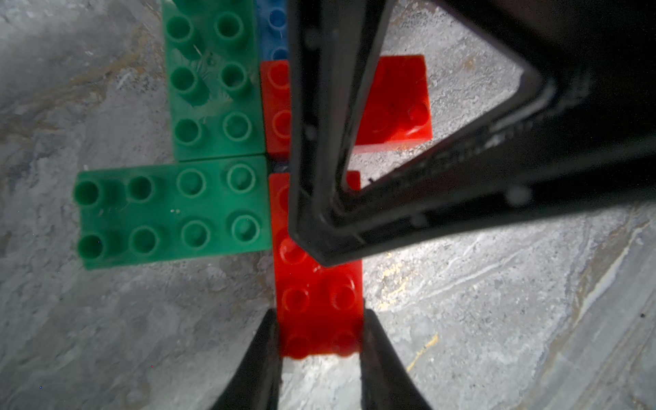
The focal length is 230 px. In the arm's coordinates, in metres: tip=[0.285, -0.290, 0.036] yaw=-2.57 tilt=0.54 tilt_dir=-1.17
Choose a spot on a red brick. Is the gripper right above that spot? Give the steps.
Red brick: pixel (320, 291)
Going straight down, the gripper lands at: (317, 300)
Error right in the image ≈ -0.002 m
Error up in the image ≈ 0.017 m
Image right, in the arm's axes = (cos(yaw), sin(yaw)) = (cos(-2.57), sin(-2.57)) = (-0.841, -0.541)
Image up, in the arm's axes = (-sin(yaw), cos(yaw)) = (0.541, -0.841)
Move = error right · image right + error up · image up = -0.002 · (-0.841, -0.541) + 0.017 · (0.541, -0.841) = (0.011, -0.013) m
New position = tip + move = (0.285, -0.290) + (0.011, -0.013) = (0.296, -0.303) m
Length of the move = √(0.011² + (-0.013)²) = 0.017 m
Lined up (within 0.02 m)? 0.017 < 0.02, so yes
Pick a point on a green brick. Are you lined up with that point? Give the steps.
Green brick: pixel (217, 78)
Going straight down, the gripper lands at: (317, 300)
Error right in the image ≈ -0.040 m
Error up in the image ≈ 0.090 m
Image right, in the arm's axes = (cos(yaw), sin(yaw)) = (cos(-2.57), sin(-2.57)) = (-0.841, -0.541)
Image up, in the arm's axes = (-sin(yaw), cos(yaw)) = (0.541, -0.841)
Move = error right · image right + error up · image up = -0.040 · (-0.841, -0.541) + 0.090 · (0.541, -0.841) = (0.082, -0.054) m
New position = tip + move = (0.285, -0.290) + (0.082, -0.054) = (0.367, -0.344) m
Length of the move = √(0.082² + (-0.054)²) = 0.098 m
Lined up (within 0.02 m)? 0.098 ≥ 0.02, so no
